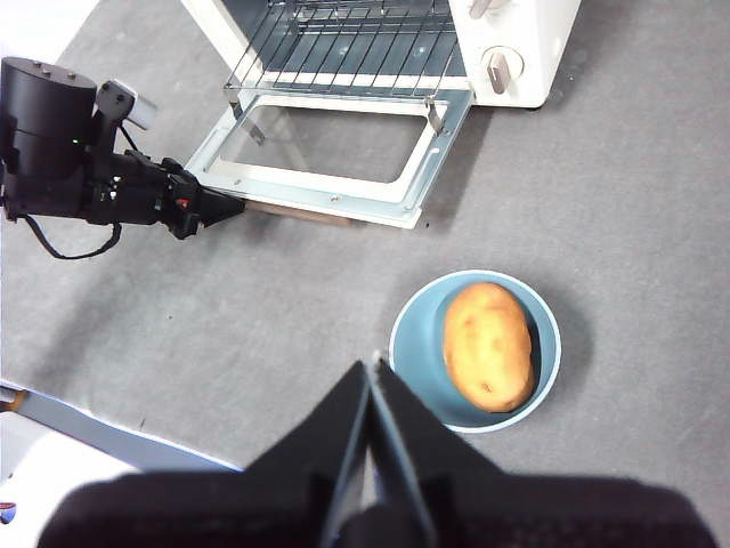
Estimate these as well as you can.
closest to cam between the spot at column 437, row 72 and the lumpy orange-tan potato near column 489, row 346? the lumpy orange-tan potato near column 489, row 346
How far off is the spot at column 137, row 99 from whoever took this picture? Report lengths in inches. 16.5 inches
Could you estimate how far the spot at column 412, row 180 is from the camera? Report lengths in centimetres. 46.1 centimetres
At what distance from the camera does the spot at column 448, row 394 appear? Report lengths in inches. 16.0 inches
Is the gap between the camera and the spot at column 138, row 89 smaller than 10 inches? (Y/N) N
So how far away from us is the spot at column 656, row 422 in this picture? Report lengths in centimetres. 35.7 centimetres
